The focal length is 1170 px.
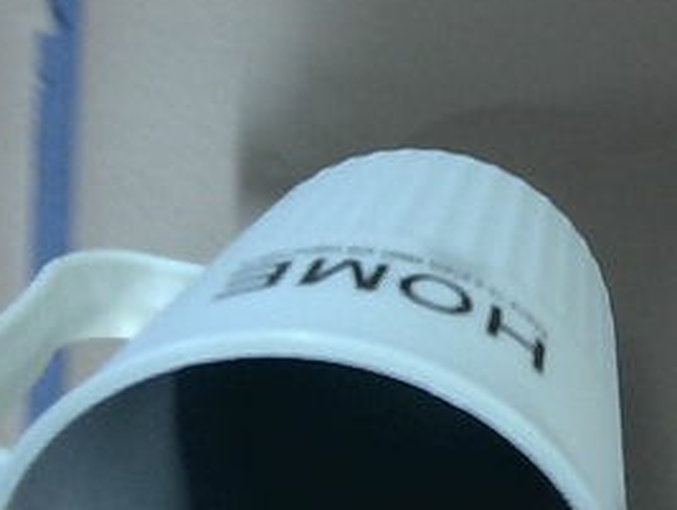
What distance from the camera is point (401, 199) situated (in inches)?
7.08

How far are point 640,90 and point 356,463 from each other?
10.0 cm

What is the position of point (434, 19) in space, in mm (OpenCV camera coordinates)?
(21, -51, 252)

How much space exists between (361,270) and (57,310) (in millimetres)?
102

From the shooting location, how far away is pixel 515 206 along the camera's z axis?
0.627ft

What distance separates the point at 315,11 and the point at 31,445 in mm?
133

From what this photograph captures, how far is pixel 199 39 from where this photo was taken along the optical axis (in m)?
0.262

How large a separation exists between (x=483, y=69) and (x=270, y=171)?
53 mm

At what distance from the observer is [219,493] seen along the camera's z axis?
0.221 meters

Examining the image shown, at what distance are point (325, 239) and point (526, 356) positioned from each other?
0.110 feet

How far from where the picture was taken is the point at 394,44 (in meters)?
0.255

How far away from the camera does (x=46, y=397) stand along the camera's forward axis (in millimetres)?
281

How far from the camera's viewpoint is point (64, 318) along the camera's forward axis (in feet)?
0.791

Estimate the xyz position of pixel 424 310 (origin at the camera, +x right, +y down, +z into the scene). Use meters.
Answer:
(0.011, 0.007, 0.148)

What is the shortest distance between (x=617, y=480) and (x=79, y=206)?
163 mm

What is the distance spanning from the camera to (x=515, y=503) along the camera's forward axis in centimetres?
23.2

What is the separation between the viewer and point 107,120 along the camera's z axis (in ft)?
0.891

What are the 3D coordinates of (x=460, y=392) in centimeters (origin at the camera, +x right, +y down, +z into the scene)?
(1.4, 1.6, 13.8)
